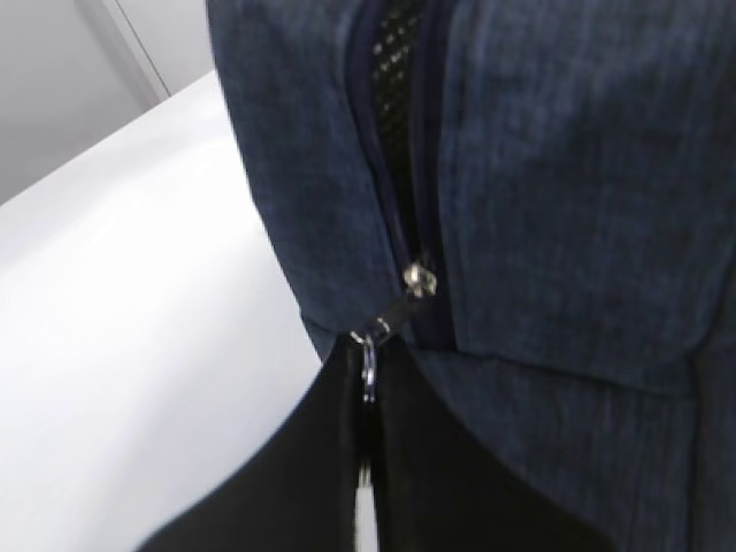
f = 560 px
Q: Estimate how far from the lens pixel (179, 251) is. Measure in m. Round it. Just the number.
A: 0.40
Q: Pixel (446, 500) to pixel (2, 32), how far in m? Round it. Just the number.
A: 0.83
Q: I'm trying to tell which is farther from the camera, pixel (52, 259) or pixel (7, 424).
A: pixel (52, 259)
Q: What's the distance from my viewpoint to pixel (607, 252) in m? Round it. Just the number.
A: 0.09
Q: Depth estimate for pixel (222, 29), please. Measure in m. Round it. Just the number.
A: 0.12
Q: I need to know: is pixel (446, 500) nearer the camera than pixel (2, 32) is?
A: yes
